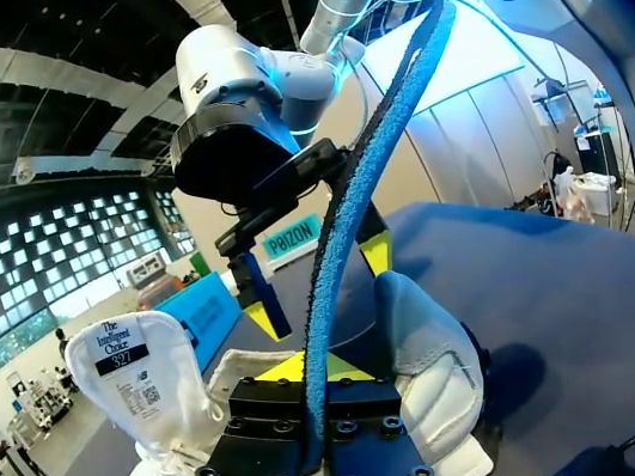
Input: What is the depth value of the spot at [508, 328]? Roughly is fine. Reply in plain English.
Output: The range from the camera to the spot at [508, 328] is 6 inches.
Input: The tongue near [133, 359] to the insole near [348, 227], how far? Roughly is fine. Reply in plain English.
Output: The tongue near [133, 359] and the insole near [348, 227] sit about 6 inches from each other.
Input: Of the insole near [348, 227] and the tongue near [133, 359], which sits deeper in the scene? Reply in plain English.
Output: From the camera's viewpoint, the farther of the insole near [348, 227] and the tongue near [133, 359] is the tongue.
